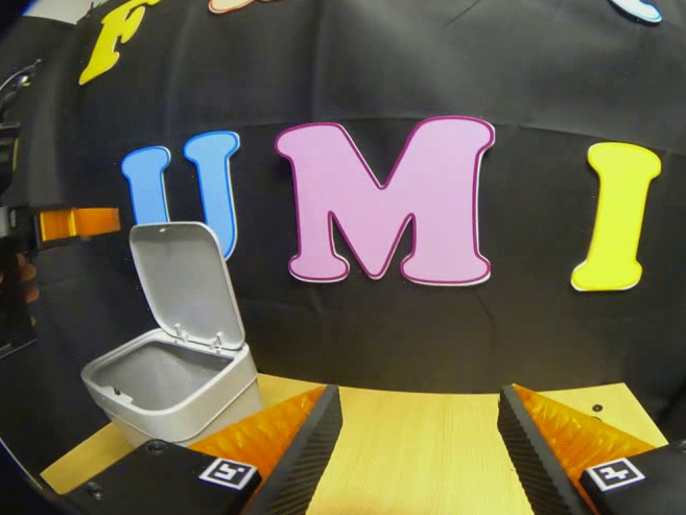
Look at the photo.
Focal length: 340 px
Query: how far away is the spot at pixel [402, 267] from the camera in this shot
Result: approximately 0.563 m
Query: Is the lid at [186, 284] less than 0.93 m away from where the picture was taken? Yes or no?
Result: yes
Query: Give me the depth of the bin at [175, 382].
Result: approximately 0.483 m
Query: Work out whether the wooden worktop at [405, 488] or the spot at pixel [195, 102] is the more distant one.
Result: the spot at pixel [195, 102]
Query: How far is the wooden worktop at [405, 488] located from the lid at [186, 284]?
Result: approximately 0.485 m
